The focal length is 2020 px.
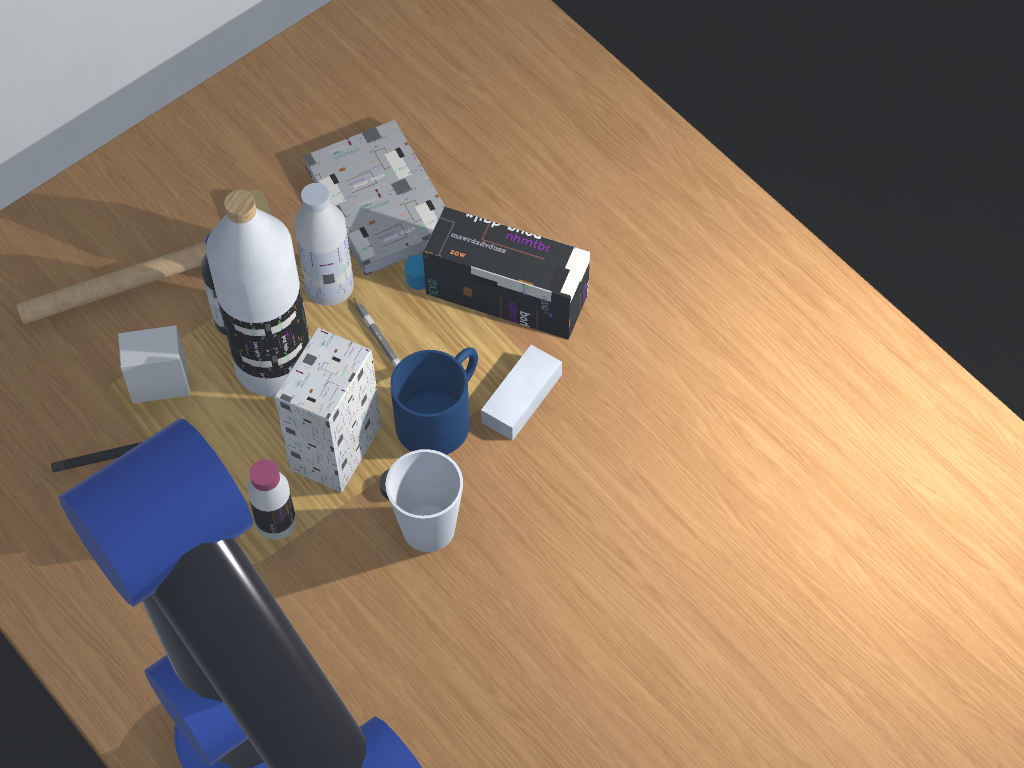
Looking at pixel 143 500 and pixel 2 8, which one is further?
pixel 2 8

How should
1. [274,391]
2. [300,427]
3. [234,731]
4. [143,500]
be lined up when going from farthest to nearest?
[274,391]
[300,427]
[234,731]
[143,500]

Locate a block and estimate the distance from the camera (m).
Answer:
(521, 392), 2.215 m

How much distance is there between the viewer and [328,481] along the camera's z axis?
2177 mm

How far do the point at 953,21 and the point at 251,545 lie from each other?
189.2 centimetres

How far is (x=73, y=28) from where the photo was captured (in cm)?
238.7

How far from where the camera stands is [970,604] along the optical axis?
2.116m

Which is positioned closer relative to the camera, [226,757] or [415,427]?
[226,757]

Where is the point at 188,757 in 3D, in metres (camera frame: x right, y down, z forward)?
(-0.320, 0.370, 2.002)

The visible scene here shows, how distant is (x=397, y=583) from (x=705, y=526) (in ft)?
1.097

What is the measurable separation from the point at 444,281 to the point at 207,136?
37.7 centimetres

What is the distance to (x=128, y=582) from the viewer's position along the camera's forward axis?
5.284ft

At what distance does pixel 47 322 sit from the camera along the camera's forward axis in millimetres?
2300

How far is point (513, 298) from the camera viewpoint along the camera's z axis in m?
2.250

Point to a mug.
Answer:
(432, 399)

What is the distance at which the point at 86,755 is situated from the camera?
2856 mm

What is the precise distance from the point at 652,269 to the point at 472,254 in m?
0.227

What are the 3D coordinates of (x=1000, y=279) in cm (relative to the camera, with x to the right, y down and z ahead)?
(78.4, -16.8, 324.6)

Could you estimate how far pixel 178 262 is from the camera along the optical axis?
2311 mm
